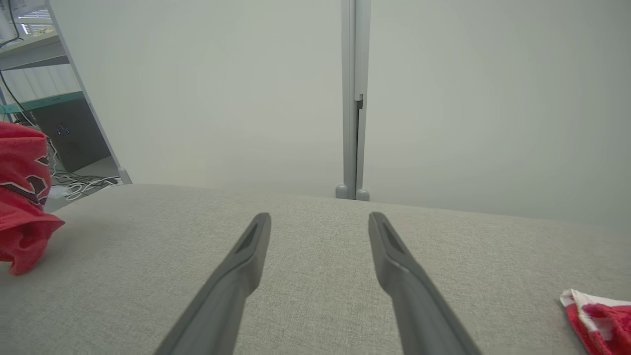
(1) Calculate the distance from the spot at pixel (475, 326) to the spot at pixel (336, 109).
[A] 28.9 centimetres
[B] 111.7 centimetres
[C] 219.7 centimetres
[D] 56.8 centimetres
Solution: D
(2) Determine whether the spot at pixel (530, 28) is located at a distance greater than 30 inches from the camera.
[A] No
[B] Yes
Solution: A
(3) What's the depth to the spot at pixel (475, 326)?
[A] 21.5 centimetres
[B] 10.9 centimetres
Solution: A
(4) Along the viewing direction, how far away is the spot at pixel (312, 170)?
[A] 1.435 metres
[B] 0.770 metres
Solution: B
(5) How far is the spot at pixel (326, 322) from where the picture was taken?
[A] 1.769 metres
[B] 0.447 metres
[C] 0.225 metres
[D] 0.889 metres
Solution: C
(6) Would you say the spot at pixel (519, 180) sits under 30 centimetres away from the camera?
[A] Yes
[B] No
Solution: B
